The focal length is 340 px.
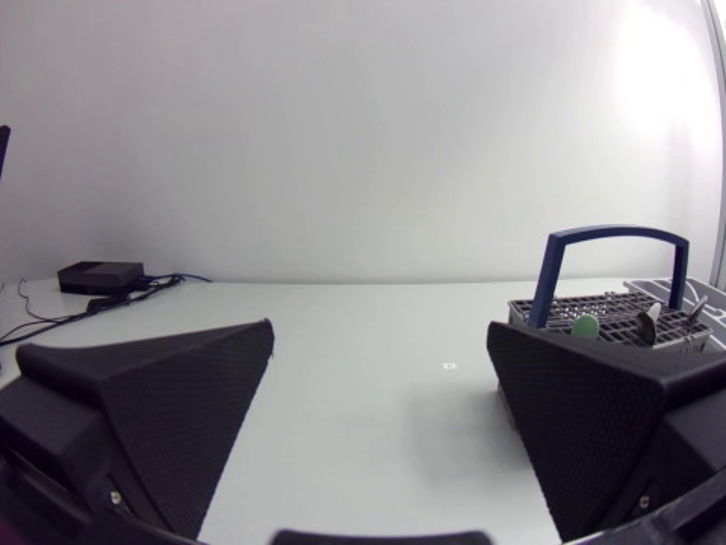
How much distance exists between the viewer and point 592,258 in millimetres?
832

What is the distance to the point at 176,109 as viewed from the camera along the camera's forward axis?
27.03 inches

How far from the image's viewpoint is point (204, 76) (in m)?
0.667

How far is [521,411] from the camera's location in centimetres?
9.2

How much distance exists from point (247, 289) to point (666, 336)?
2.499 ft

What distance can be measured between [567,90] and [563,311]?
72.2 cm

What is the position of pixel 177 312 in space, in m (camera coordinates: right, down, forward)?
(-0.366, 0.084, 0.606)

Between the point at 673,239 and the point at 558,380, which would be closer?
the point at 558,380

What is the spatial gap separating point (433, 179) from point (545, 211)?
31.7cm

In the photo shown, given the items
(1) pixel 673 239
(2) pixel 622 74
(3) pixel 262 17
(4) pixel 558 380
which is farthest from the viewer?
(2) pixel 622 74

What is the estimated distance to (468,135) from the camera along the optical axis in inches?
28.80

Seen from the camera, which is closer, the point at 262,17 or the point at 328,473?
the point at 328,473

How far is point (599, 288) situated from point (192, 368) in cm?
93.1

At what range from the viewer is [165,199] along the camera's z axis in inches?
29.54

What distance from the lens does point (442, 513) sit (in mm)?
221

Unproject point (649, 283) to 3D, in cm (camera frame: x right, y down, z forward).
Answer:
(65.3, 4.1, 58.4)

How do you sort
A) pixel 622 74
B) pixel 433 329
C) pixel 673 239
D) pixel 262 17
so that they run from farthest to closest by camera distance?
pixel 622 74
pixel 262 17
pixel 433 329
pixel 673 239

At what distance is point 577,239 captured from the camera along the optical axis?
0.843 ft

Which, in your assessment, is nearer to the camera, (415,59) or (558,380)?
(558,380)

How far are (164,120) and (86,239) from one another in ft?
1.431

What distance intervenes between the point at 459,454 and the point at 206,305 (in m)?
0.561

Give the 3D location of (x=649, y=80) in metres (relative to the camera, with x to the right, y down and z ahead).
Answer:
(0.911, -0.593, 0.672)

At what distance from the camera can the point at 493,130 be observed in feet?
2.391
